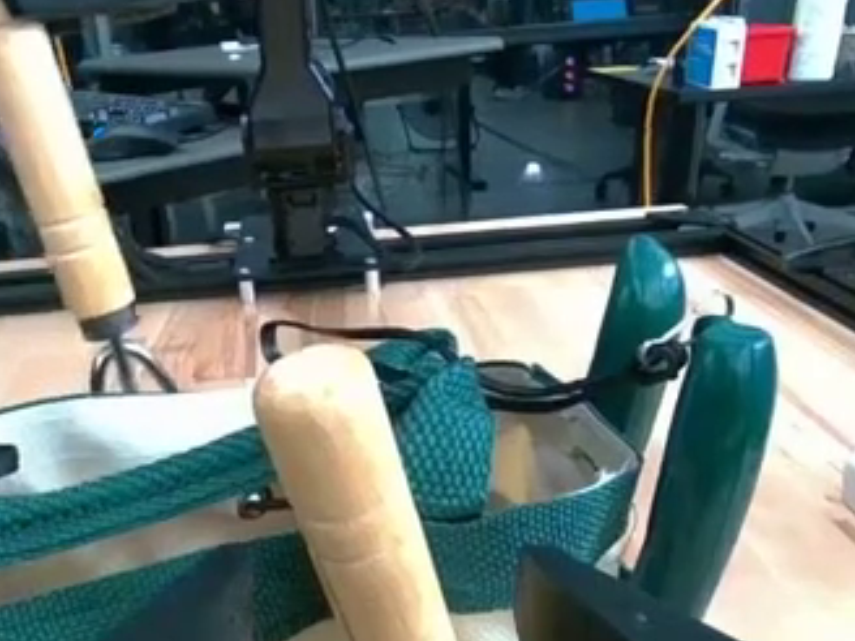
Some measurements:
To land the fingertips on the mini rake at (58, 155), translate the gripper 68 mm left, 48 mm up and 99 mm forward.
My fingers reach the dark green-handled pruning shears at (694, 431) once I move 50 mm right, 8 mm up and 32 mm forward.
